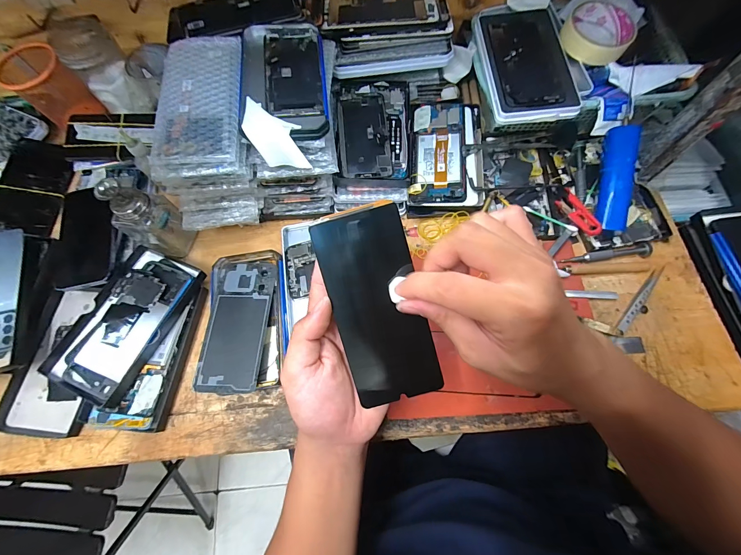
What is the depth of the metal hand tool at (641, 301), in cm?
38.7
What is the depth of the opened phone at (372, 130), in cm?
44.3
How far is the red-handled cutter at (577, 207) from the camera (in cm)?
41.9
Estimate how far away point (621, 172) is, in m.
0.388
